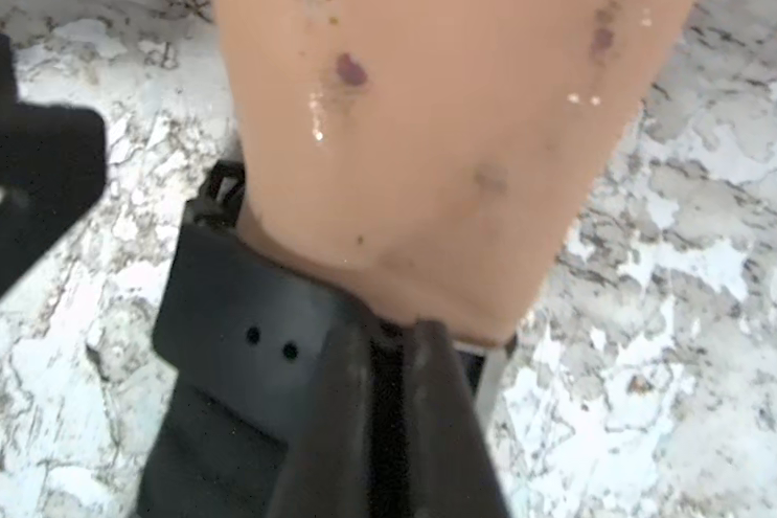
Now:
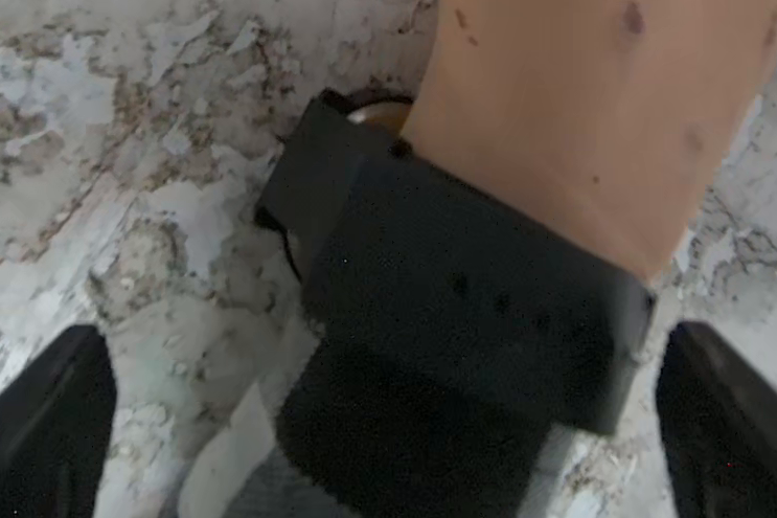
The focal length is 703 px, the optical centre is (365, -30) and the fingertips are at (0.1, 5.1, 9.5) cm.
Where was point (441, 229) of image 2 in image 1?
[226, 287]
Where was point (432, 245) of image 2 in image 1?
[221, 302]
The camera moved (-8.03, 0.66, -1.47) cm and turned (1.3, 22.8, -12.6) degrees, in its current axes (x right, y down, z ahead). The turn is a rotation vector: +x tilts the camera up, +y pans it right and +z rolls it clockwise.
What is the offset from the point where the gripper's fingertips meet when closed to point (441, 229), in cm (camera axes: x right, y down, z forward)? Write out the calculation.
In image 1: (226, 287)
Lens distortion: small
With the camera's turn undone = (226, 287) rotated by (-1.3, -22.8, 12.6) degrees = (-201, 294)
Disparity in x = -201 − 441 = -642 px
Pixels from centre = -201 − 365 = -566 px
Depth = (focal length × move right − pixels from centre × move ahead) ÷ disparity = (703 × (-8.03) − (-566) × (-1.47)) ÷ (-642) = (-5645.09 − 832.02) ÷ (-642) = -6477.11 ÷ (-642) = 10.1 cm
Right of the camera ≈ 1.1 cm
Down from the camera ≈ 3.5 cm
From the fingertips = (right, down, depth) − fingertips = (1.1, 3.5, 10.1) − (0.1, 5.1, 9.5) = (1.0, -1.6, 0.6) cm
Between the fingers? maybe
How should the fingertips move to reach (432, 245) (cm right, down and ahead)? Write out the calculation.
In image 1: (221, 302)
Lens distortion: small
With the camera's turn undone = (221, 302) rotated by (-1.3, -22.8, 12.6) degrees = (-213, 312)
Disparity in x = -213 − 432 = -645 px
Pixels from centre = -213 − 365 = -578 px
Depth = (focal length × move right − pixels from centre × move ahead) ÷ disparity = (703 × (-8.03) − (-578) × (-1.47)) ÷ (-645) = (-5645.09 − 849.66) ÷ (-645) = -6494.75 ÷ (-645) = 10.1 cm
Right of the camera ≈ 1.0 cm
Down from the camera ≈ 3.7 cm
From the fingertips = (right, down, depth) − fingertips = (1.0, 3.7, 10.1) − (0.1, 5.1, 9.5) = (0.9, -1.4, 0.6) cm
Between the fingers? maybe
